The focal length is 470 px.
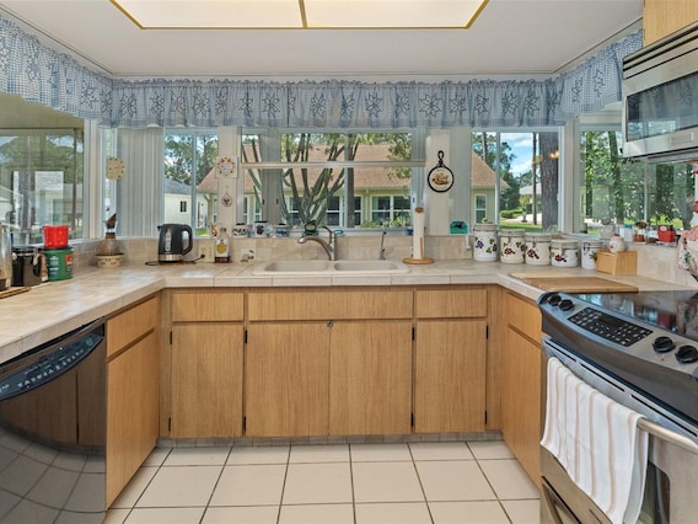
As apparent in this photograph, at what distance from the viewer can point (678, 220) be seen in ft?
7.17

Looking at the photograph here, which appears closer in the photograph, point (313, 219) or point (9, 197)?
point (9, 197)

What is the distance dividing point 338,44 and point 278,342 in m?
1.54

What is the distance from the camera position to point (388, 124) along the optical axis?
292 cm

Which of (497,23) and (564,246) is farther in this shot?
(564,246)

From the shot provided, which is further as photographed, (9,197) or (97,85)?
(97,85)

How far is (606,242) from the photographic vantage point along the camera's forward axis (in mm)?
2534

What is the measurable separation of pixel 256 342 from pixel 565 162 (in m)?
2.26

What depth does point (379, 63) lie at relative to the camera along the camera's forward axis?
106 inches

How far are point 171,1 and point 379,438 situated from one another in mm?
2267

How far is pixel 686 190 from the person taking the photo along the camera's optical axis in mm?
2104

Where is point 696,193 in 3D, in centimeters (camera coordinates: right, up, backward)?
(141, 28, -192)

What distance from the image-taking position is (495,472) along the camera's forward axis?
87.5 inches

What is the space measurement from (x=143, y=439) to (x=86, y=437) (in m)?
0.65

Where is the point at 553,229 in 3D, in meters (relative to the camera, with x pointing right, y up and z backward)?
(1.37, 0.22, -3.19)

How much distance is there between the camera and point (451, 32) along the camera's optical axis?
2268 millimetres

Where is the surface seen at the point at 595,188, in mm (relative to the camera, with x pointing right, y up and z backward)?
(1502, 446, -2891)

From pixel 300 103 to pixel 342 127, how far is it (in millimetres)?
290

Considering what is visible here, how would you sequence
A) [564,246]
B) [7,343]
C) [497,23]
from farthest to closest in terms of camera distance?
1. [564,246]
2. [497,23]
3. [7,343]

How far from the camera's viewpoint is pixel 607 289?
1.86m

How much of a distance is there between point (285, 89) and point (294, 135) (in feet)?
1.24

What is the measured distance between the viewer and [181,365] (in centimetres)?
237

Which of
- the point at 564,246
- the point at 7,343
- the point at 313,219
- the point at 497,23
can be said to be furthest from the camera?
the point at 313,219
